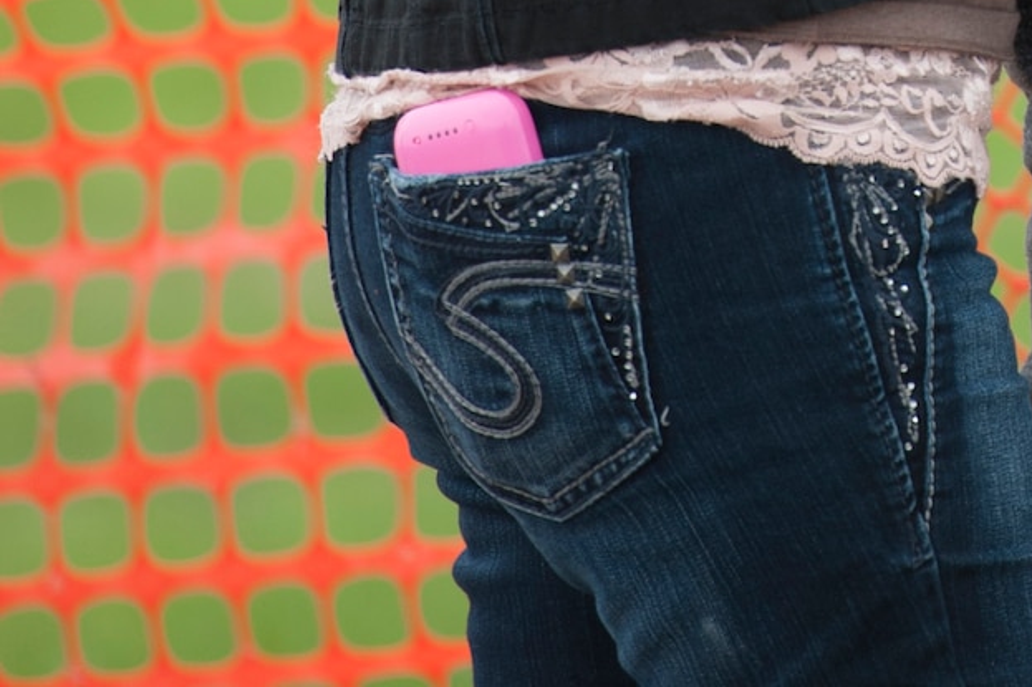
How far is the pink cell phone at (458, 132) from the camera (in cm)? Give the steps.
Edges: (392, 146), (537, 130)
True size across the view ≈ 5.5 cm
Apparent size = √((537 - 392)² + (146 - 130)²) = 146 px
Focal length ≈ 20310 px
Distance = focal length · true size / apparent size = 20310 · 5.5 / 146 = 765.1 cm
